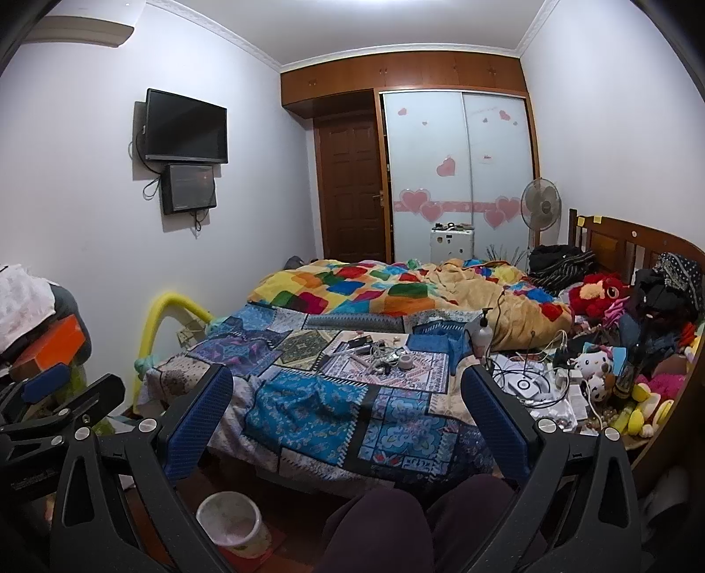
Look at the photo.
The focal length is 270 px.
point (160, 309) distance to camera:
4 feet
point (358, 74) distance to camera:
7 feet
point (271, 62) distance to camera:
6 feet
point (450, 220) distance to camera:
8 feet
